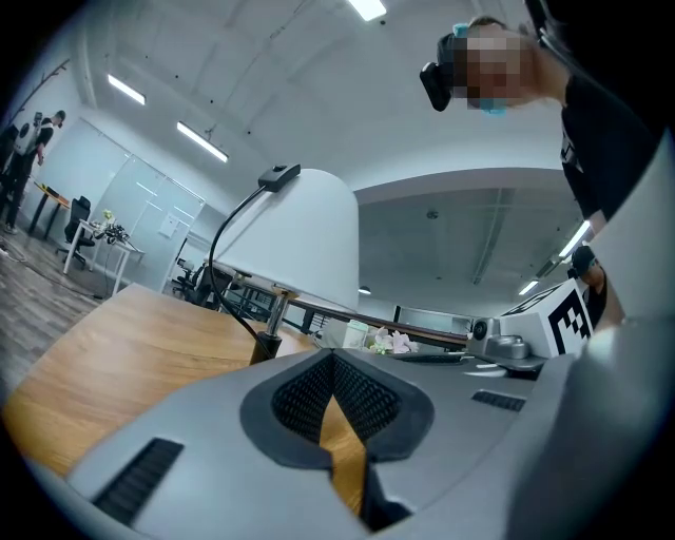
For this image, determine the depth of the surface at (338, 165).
Looks like 264.8 centimeters.

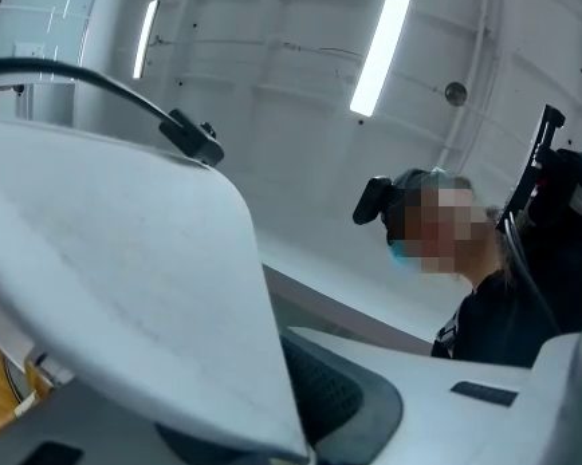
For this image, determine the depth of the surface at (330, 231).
Looks like 261.5 centimeters.

